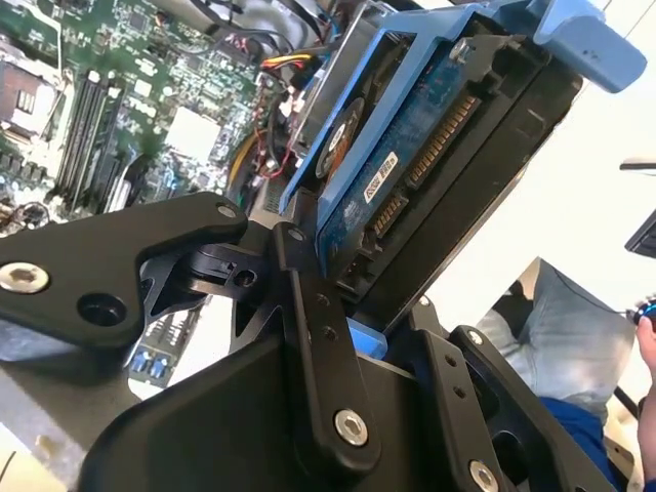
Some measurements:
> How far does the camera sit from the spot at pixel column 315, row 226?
5.2 inches
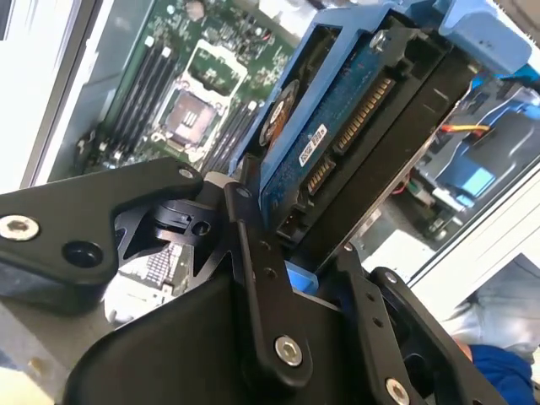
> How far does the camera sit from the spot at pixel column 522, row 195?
13.5 inches
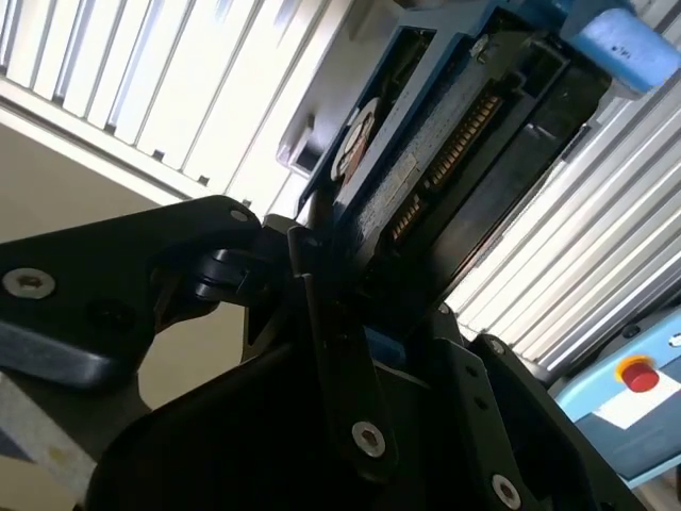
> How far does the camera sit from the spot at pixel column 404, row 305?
4.2 inches
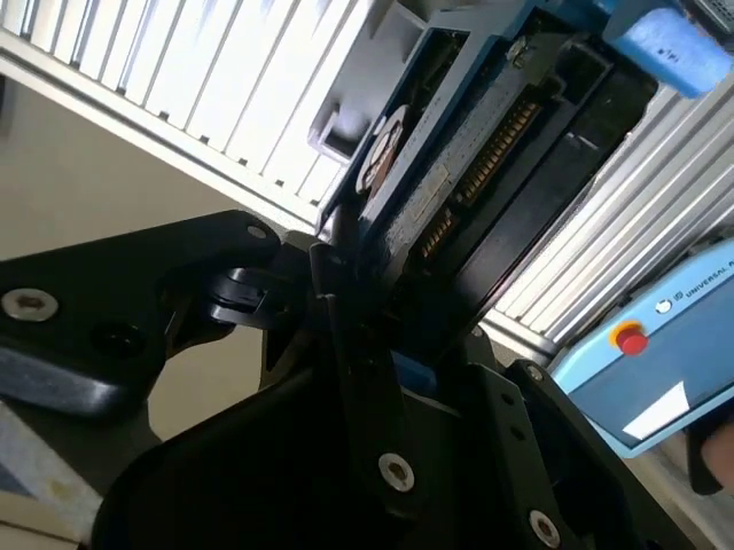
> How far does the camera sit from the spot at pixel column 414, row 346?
4.3 inches
